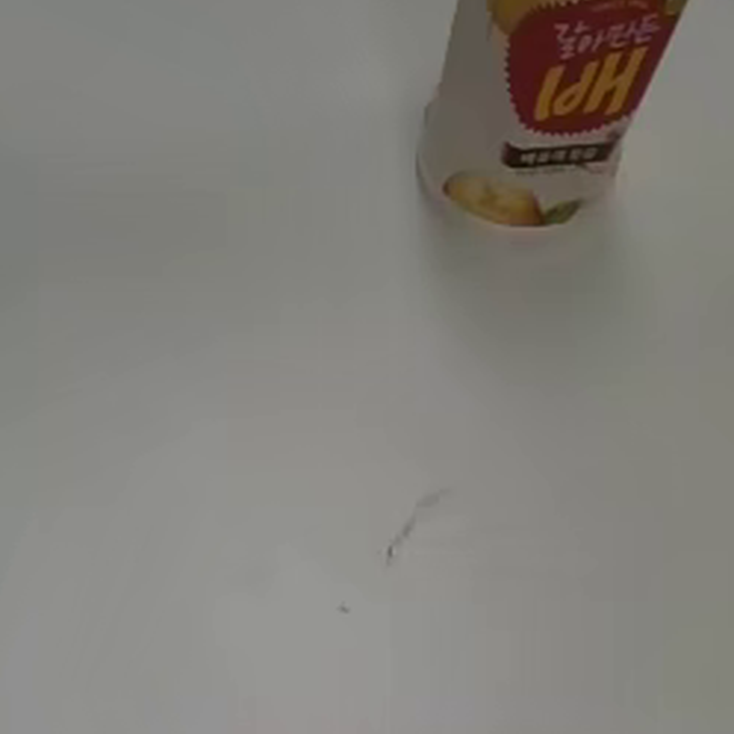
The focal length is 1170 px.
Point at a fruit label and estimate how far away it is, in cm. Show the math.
Pixel: (558, 25)
Edges: (458, 13), (646, 82)
Span in pixels = sqrt((646 - 458)**2 + (82 - 13)**2) = 200 px
Actual span ~ 5.6 cm
Distance from the camera = focal length * actual span / span in pixels = 1170 * 5.6 / 200 = 32.8 cm
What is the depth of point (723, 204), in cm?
41.2
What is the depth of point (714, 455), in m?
0.374
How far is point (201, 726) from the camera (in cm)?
31.8
